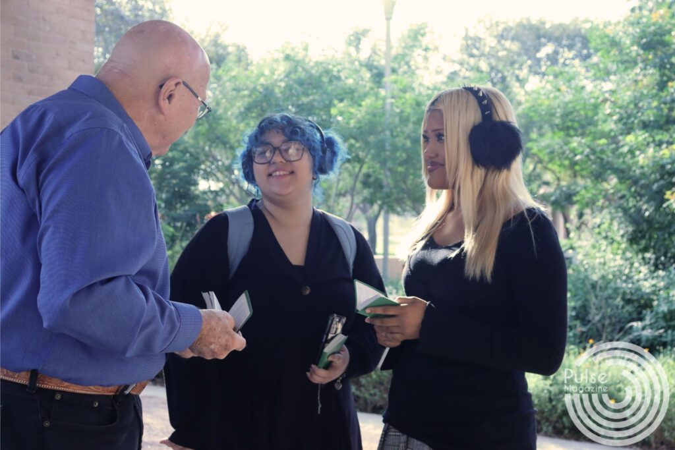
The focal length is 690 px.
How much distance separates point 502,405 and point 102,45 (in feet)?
56.8

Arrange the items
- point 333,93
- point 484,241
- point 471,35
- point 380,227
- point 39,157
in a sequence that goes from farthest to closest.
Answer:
point 380,227 → point 471,35 → point 333,93 → point 484,241 → point 39,157

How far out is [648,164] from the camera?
9.53m

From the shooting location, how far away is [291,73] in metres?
12.8

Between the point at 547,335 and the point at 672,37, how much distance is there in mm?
9571

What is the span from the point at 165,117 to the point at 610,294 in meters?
8.02

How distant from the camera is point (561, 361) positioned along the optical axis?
236cm

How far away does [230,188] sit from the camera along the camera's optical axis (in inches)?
573

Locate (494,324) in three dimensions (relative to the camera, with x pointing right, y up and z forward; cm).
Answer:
(55, -35, 241)

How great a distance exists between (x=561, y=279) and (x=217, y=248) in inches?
52.9

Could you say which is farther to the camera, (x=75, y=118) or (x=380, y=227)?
(x=380, y=227)

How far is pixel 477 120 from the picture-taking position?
105 inches

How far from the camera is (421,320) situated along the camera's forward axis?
7.98ft

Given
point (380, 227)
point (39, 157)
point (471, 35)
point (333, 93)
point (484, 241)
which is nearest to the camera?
point (39, 157)

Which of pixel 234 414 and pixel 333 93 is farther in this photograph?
pixel 333 93

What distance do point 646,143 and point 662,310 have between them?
2901 millimetres

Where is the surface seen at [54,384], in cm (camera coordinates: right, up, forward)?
(-77, -43, 187)

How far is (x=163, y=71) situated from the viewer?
2.03 meters

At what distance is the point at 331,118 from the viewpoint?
12359 mm

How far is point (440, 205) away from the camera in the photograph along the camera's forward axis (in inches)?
115

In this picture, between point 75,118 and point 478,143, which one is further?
point 478,143

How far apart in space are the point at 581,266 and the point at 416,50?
8.10 m

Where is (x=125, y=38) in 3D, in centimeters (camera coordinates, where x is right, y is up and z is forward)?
(-64, 57, 209)
